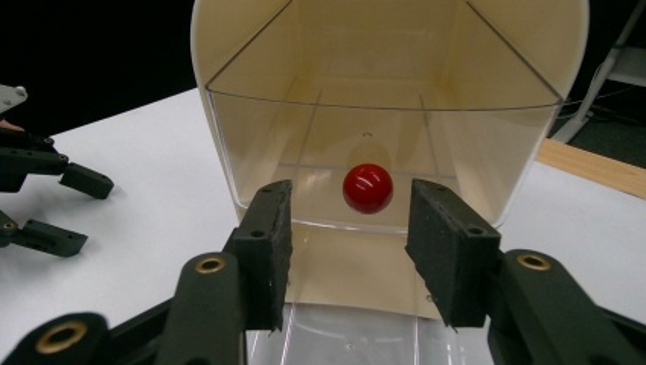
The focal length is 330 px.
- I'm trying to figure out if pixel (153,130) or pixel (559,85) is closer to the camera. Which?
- pixel (559,85)
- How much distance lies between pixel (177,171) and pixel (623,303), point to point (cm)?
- 40.2 centimeters
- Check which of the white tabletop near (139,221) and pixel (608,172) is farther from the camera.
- pixel (608,172)
